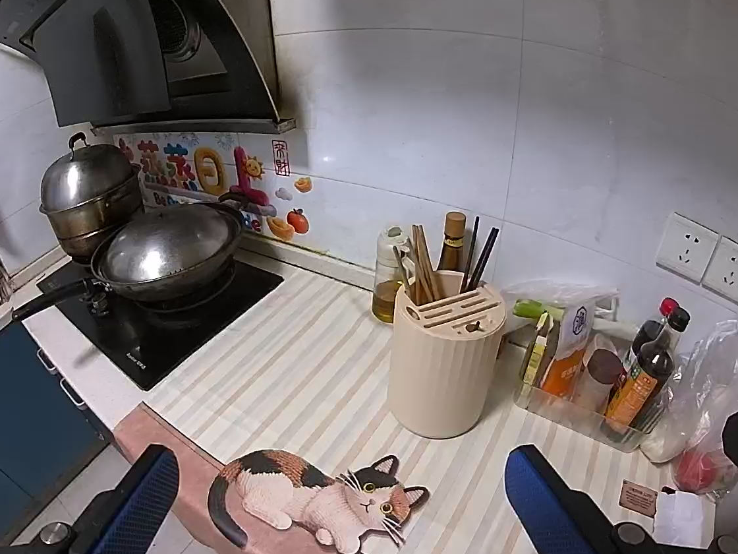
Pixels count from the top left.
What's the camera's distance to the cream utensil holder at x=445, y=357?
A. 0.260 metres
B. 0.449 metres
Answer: B. 0.449 metres
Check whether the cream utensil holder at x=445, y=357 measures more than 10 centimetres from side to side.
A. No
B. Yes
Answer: B. Yes
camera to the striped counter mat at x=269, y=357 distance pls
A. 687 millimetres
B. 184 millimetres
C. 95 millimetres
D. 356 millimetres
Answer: A. 687 millimetres
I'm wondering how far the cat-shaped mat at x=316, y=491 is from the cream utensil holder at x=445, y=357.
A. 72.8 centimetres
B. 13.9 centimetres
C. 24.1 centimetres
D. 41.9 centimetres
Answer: C. 24.1 centimetres
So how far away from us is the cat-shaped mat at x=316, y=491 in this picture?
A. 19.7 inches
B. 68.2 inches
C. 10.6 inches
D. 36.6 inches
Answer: A. 19.7 inches
